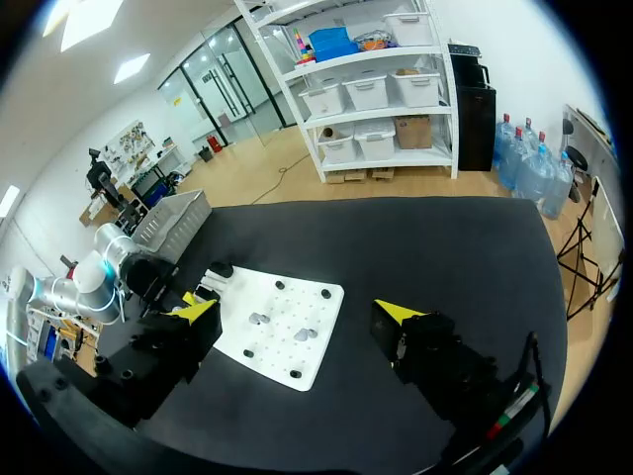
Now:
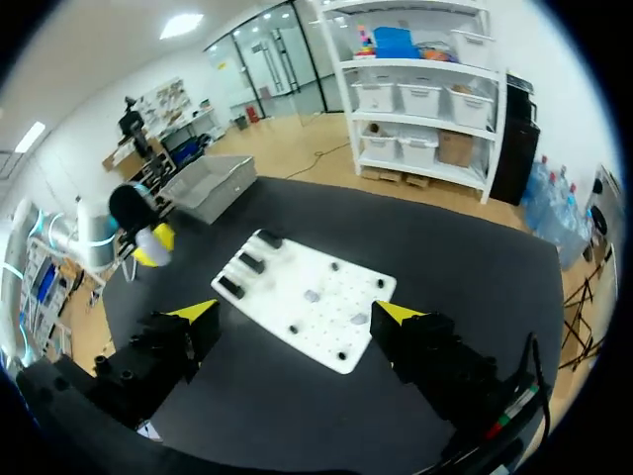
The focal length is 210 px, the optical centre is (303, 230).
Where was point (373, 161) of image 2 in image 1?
[335, 165]
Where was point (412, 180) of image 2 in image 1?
[378, 174]
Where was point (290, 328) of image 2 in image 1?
[244, 352]
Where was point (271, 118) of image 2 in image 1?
[233, 144]
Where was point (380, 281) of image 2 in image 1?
[325, 291]
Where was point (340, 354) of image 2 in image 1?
[293, 372]
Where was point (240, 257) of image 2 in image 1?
[197, 292]
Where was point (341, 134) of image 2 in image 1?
[301, 145]
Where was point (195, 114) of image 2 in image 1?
[159, 154]
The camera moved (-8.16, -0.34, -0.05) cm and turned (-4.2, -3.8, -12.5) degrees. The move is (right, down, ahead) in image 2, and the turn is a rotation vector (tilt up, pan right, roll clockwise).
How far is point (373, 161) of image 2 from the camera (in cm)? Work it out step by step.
In image 1: (335, 165)
Lens distortion: small
Corrected for the turn = (335, 165) rotated by (4.2, 3.8, 12.5) degrees = (366, 157)
Parallax in x = 366 - 373 = -7 px, too small to triangulate
Estimated depth ≈ 163.4 cm
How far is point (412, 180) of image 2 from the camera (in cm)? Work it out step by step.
In image 1: (378, 174)
Lens distortion: too large to triangulate
Estimated depth ≈ 150.6 cm
